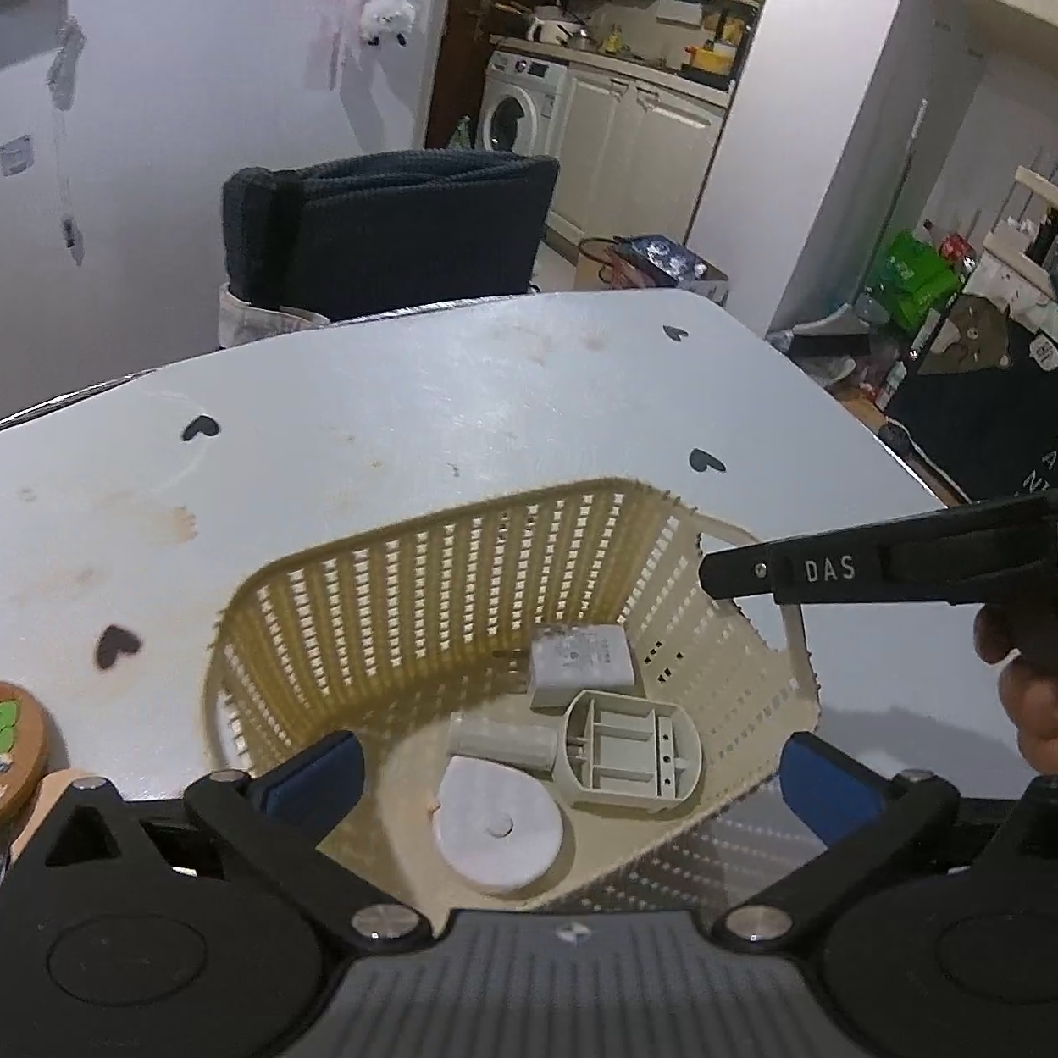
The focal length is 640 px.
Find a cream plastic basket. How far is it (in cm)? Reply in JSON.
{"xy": [439, 600], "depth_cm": 26.0}
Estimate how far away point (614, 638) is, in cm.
29.8
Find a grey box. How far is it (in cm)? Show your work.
Location: (584, 665)
Edges: (530, 668), (633, 666)
Span in the image = sqrt((633 - 530)^2 + (668 - 666)^2) = 103 px
Physical span ≈ 4.8 cm
Distance from the camera = focal length * physical span / span in the image = 640 * 4.8 / 103 = 29.8 cm
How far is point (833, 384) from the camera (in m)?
1.615
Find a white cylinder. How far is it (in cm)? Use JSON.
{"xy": [502, 741], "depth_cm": 25.9}
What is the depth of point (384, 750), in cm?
26.5
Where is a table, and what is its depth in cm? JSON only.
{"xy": [422, 413], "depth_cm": 41.6}
